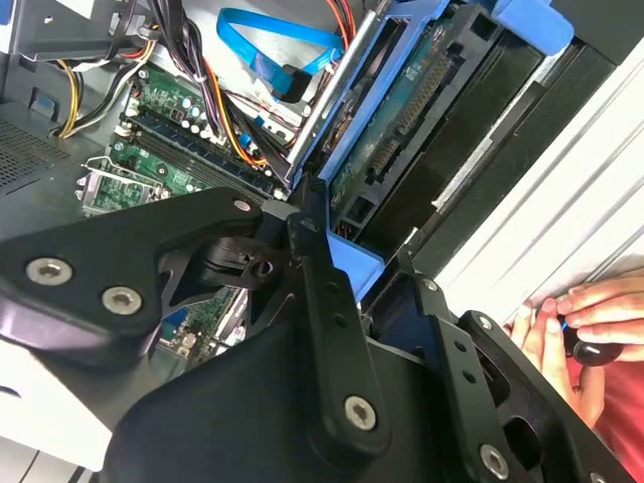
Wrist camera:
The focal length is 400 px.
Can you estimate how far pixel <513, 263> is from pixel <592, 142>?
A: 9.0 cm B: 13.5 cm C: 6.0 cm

B: 13.5 cm

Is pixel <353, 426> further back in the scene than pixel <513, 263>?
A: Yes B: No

B: No

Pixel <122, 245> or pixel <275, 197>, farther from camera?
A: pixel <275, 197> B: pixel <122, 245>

A: pixel <275, 197>

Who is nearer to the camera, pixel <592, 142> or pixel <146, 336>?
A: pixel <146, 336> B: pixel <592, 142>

A: pixel <146, 336>

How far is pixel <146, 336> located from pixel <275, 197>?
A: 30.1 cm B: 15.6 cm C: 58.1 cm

A: 30.1 cm

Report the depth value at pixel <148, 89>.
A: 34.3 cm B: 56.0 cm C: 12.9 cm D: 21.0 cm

A: 34.3 cm

